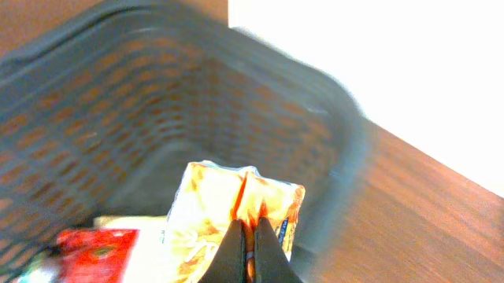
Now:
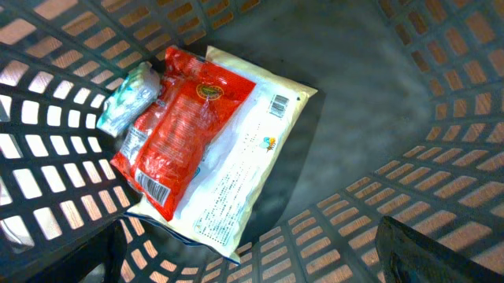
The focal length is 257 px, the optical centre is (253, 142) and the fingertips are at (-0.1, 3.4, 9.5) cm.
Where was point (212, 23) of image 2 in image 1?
[96, 200]
